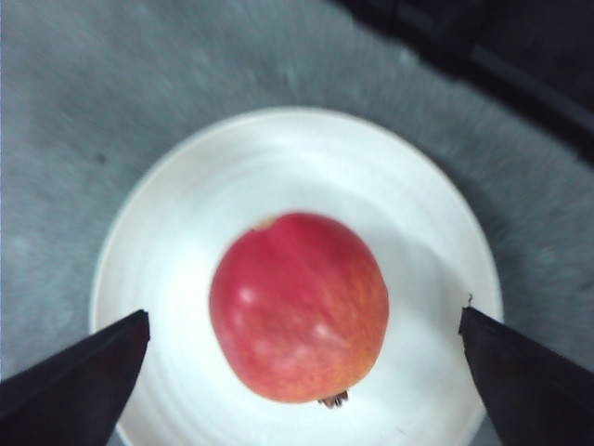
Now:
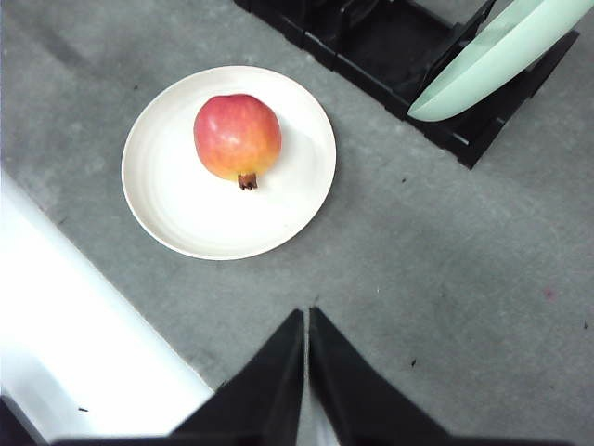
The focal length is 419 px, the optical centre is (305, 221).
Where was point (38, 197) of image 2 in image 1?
out of view
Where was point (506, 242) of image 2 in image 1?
out of view
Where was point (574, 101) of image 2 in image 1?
out of view
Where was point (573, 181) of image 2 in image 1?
out of view
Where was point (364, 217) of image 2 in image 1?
hidden
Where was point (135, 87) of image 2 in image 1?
[102, 159]
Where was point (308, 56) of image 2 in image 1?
[403, 54]
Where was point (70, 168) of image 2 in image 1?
[23, 324]
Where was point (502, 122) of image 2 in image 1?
out of view
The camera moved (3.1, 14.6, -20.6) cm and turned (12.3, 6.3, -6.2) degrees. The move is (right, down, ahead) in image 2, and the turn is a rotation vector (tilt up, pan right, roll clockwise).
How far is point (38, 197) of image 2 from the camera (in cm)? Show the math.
Same point in image 1: out of view, so can't triangulate
Estimated depth ≈ 41.4 cm
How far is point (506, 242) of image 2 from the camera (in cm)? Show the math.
Same point in image 1: out of view, so can't triangulate
Estimated depth ≈ 38.3 cm
